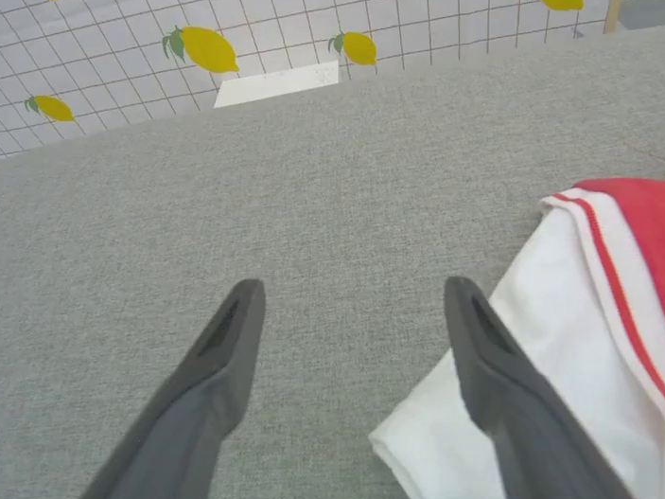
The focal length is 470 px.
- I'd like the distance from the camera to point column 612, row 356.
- approximately 14.3 centimeters
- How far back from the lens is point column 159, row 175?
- approximately 29.2 centimeters
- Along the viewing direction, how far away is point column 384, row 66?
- approximately 81.4 centimeters
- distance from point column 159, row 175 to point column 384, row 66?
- approximately 62.3 centimeters
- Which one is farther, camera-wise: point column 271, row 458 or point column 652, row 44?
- point column 652, row 44
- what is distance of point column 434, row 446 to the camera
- approximately 12.9 centimeters
